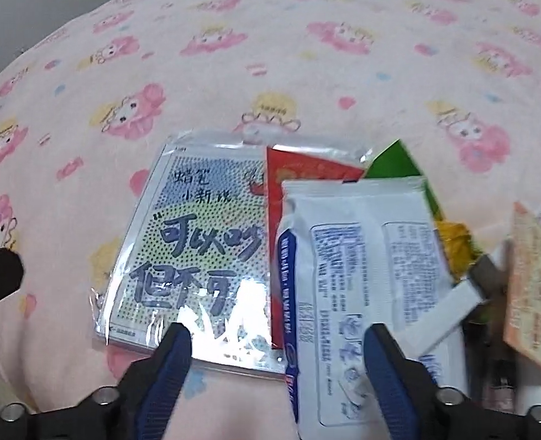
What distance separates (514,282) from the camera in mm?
147

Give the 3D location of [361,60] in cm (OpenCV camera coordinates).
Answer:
(10.5, -18.7, 35.6)

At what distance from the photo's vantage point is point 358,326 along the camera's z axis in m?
0.157

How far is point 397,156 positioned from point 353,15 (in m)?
0.328

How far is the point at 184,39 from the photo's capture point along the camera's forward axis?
0.418 meters

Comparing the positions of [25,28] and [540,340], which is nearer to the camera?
[540,340]

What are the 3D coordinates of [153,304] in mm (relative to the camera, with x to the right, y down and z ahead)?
(-78, 55, 212)

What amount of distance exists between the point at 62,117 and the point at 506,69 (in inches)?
22.73

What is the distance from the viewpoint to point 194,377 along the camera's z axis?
0.613 ft

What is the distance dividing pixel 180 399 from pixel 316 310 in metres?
0.101

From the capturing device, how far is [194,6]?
50.0 cm

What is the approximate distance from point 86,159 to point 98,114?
0.072 metres

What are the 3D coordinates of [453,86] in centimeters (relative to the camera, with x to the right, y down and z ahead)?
(20.8, -15.6, 32.8)

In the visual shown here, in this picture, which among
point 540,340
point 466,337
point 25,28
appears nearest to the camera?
point 540,340

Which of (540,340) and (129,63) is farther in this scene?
(129,63)

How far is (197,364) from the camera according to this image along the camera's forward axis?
0.191 meters

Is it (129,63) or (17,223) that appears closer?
(17,223)

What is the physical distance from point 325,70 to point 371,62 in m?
0.060

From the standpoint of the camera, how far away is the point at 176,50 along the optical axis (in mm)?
400

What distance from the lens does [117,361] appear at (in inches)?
7.59

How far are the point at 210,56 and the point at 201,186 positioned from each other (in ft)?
0.683

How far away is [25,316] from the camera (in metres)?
0.213

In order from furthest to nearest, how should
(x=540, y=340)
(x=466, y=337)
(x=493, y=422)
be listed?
(x=466, y=337)
(x=540, y=340)
(x=493, y=422)
